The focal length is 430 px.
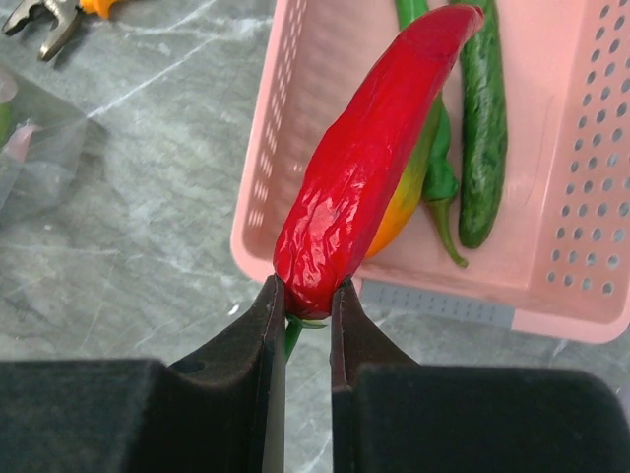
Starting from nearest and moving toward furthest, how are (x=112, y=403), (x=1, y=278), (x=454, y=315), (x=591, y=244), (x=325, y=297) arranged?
(x=112, y=403)
(x=325, y=297)
(x=454, y=315)
(x=591, y=244)
(x=1, y=278)

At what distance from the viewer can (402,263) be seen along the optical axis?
28.9 centimetres

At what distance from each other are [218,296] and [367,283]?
0.12 metres

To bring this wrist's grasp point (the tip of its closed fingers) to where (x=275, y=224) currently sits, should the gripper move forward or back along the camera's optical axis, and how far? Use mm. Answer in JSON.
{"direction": "forward", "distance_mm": 128}

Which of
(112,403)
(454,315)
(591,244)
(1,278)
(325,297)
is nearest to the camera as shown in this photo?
(112,403)

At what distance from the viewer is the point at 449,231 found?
0.29 meters

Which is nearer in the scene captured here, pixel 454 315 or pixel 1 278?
pixel 454 315

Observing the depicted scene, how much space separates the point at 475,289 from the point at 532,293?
0.04 meters

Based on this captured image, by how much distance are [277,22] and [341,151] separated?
9.9cm

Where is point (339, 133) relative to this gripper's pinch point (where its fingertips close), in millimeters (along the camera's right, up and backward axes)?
(9, 52, 9)

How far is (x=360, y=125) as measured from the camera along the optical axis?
0.14 metres

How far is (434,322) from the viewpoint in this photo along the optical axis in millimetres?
293

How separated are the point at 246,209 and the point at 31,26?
20.4cm

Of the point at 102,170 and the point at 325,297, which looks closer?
the point at 325,297

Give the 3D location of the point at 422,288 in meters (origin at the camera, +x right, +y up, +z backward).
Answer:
(0.053, -0.025, -0.209)

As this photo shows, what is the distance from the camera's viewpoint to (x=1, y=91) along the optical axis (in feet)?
0.73

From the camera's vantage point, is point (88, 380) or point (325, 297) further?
point (325, 297)

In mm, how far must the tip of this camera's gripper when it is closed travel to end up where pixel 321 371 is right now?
158

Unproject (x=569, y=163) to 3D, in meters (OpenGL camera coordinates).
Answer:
(0.171, 0.049, -0.278)

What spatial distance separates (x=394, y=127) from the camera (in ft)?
0.45

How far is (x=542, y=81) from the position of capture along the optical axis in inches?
11.47

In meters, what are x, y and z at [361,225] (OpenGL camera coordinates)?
(0.015, 0.004, -0.133)

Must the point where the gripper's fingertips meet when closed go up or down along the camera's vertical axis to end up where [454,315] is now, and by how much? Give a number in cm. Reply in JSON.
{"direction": "down", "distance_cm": 2.1}

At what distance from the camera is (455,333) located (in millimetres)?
295

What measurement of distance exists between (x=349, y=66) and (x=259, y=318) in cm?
22.6

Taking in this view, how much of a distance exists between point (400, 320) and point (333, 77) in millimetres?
170

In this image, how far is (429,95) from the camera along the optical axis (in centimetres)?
14.2
